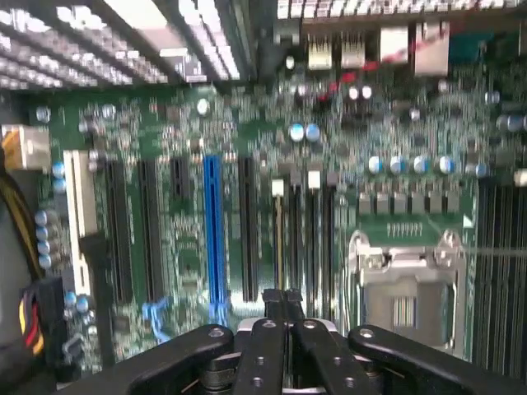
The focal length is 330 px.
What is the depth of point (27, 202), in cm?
19.8
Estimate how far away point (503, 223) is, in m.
0.196
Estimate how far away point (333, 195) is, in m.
0.197
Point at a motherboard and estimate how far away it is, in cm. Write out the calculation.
Position in the image: (335, 195)
Edges: (37, 222), (476, 208)
Size in the image = √((476 − 37)² + (222 − 208)²) = 439 px
Actual size ≈ 27.4 cm
Distance from the camera = focal length × actual size / size in the image = 330 × 27.4 / 439 = 20.6 cm
